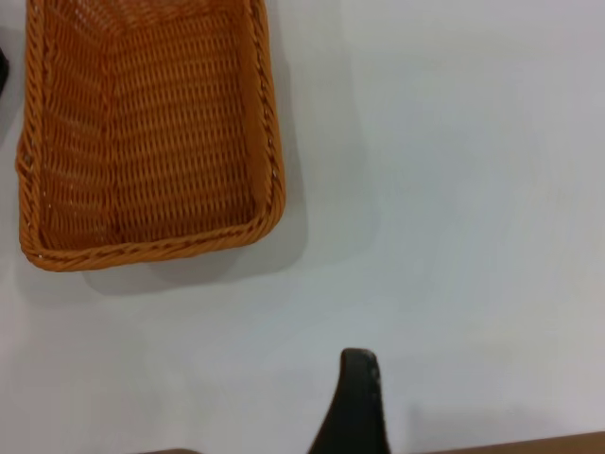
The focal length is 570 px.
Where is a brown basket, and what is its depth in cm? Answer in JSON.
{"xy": [142, 132], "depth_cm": 52.9}
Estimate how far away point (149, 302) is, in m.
0.482
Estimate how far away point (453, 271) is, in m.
0.455
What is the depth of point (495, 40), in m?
0.512
